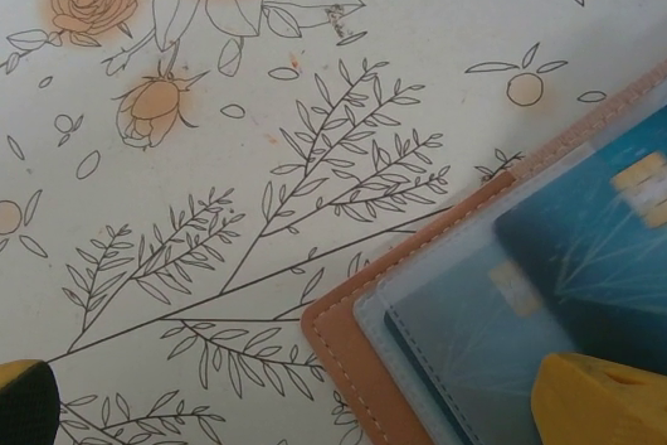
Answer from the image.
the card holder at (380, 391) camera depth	0.107 meters
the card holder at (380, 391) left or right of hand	Right
